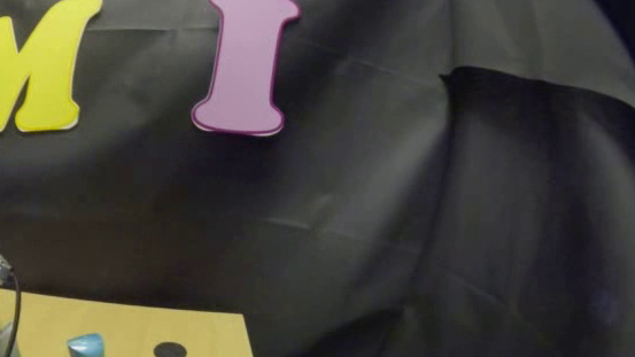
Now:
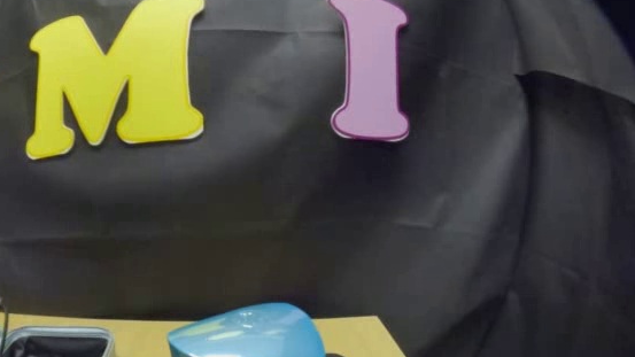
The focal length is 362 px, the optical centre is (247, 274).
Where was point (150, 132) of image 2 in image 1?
[38, 122]
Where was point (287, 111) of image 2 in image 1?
[149, 105]
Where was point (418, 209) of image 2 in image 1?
[293, 208]
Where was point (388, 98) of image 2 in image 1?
[260, 92]
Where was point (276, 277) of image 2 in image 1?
[139, 264]
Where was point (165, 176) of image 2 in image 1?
[46, 162]
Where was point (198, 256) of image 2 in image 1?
[69, 239]
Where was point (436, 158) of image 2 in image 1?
[321, 157]
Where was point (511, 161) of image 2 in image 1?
[417, 165]
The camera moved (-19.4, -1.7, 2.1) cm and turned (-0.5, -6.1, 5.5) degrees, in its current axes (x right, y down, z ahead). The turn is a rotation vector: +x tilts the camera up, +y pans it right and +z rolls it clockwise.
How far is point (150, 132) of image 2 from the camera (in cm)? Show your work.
In image 1: (38, 122)
Lens distortion: too large to triangulate
Estimated depth ≈ 55.9 cm
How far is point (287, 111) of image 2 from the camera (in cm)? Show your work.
In image 1: (149, 105)
Lens distortion: too large to triangulate
Estimated depth ≈ 53.3 cm
